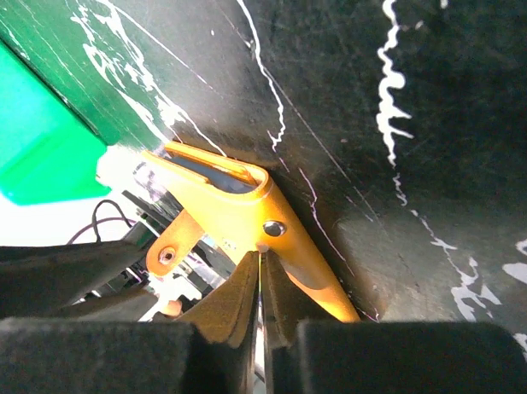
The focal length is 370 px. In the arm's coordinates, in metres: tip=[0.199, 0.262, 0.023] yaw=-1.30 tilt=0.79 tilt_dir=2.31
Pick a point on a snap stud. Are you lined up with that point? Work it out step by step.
Snap stud: at (272, 228)
Going straight down, the gripper lands at: (278, 233)
Gap right in the image ≈ 0.004 m
Gap up in the image ≈ 0.035 m
Image right, in the arm's axes = (cos(yaw), sin(yaw)) = (cos(-1.30), sin(-1.30)) = (0.267, -0.964)
Image up, in the arm's axes = (-sin(yaw), cos(yaw)) = (0.964, 0.267)
Move = gap right · image right + gap up · image up = 0.004 · (0.267, -0.964) + 0.035 · (0.964, 0.267) = (0.035, 0.005) m
Target = tip + move = (0.199, 0.262) + (0.035, 0.005) = (0.234, 0.267) m
Distance to move = √(0.035² + 0.005²) = 0.035 m
Lined up (within 0.02 m)? 0.035 ≥ 0.02, so no
